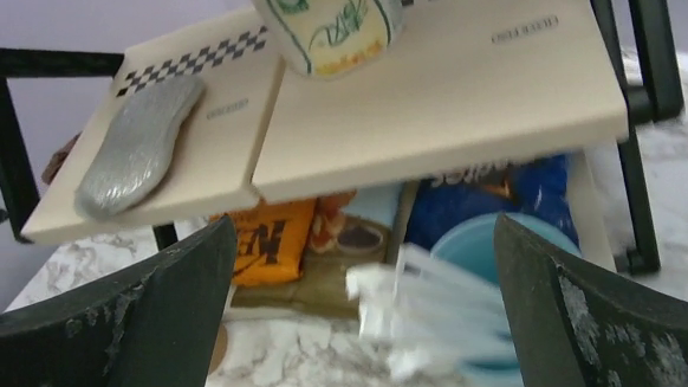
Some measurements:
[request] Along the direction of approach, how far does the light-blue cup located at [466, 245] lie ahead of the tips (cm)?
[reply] 9.1 cm
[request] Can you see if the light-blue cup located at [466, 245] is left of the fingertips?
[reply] no
